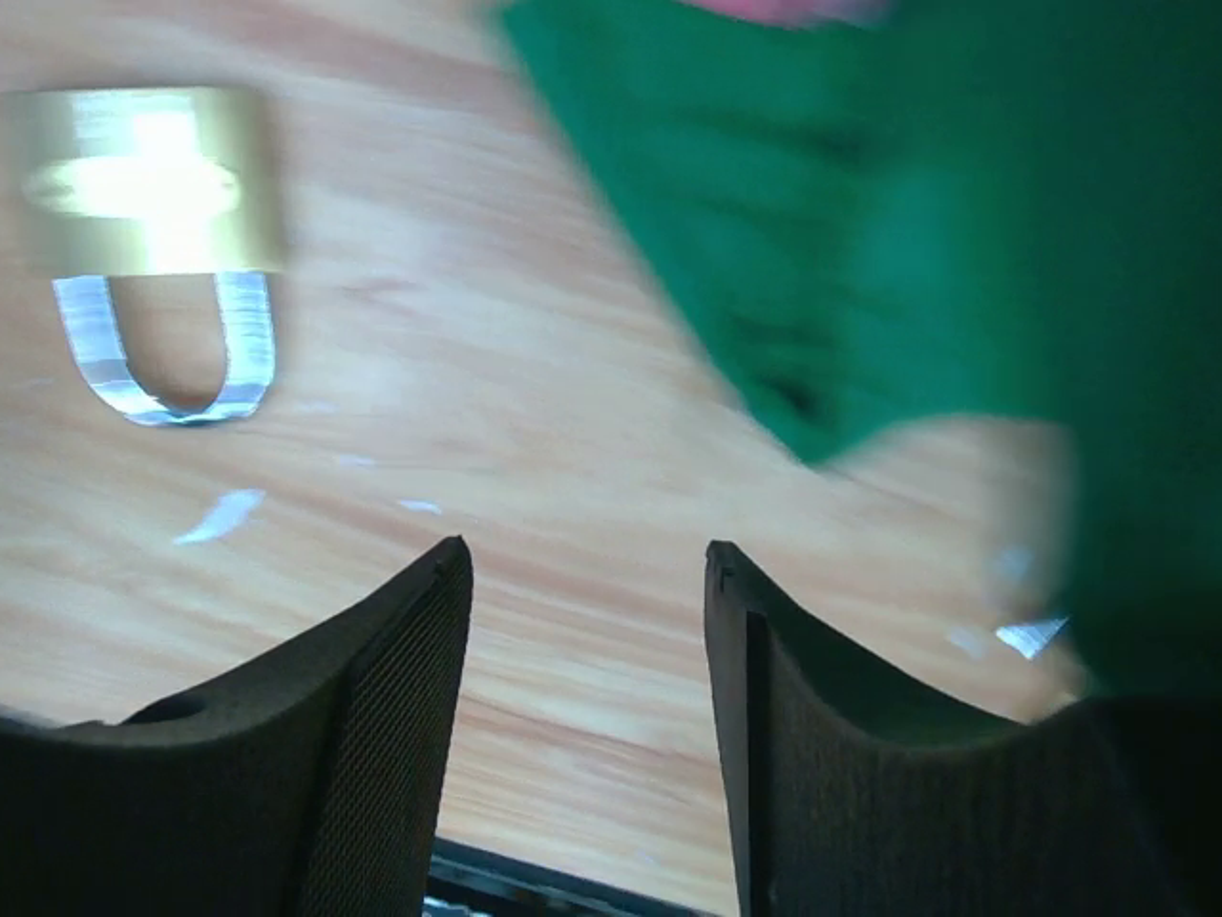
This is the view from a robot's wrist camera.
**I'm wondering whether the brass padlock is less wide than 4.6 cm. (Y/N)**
N

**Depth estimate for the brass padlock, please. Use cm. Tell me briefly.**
23.2 cm.

